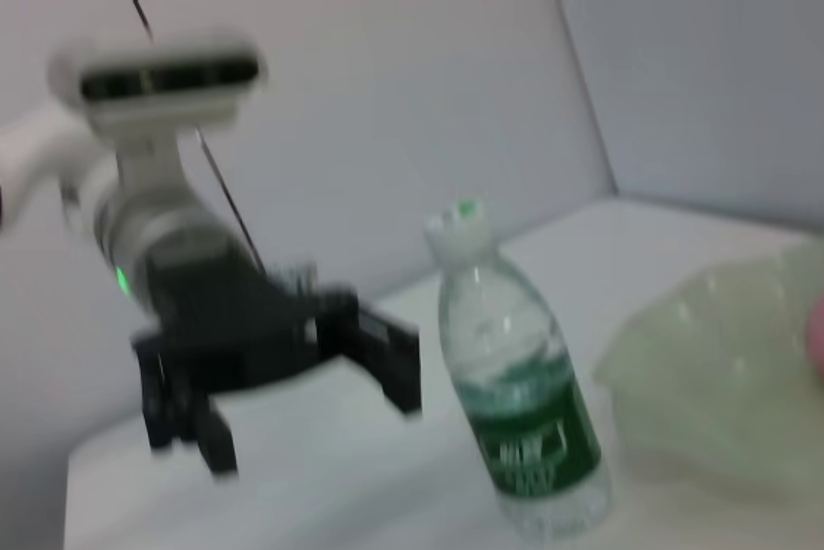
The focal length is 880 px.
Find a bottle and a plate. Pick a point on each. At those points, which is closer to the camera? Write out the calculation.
Bottle: at (522, 398), depth ≈ 42.1 cm
Plate: at (735, 398), depth ≈ 50.6 cm
Depths: 42.1 < 50.6
Closer: bottle
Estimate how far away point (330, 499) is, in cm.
57.6
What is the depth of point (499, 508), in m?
0.50
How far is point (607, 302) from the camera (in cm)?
69.6
